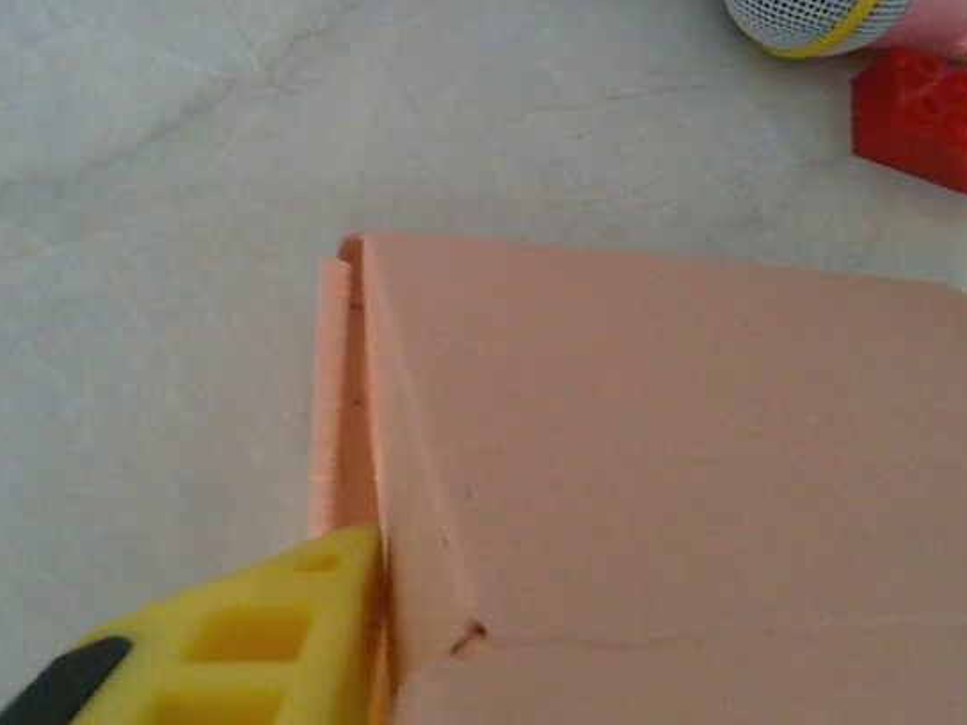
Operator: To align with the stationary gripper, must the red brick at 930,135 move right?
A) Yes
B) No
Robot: B)
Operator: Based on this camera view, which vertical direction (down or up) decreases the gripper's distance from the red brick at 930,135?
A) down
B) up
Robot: B)
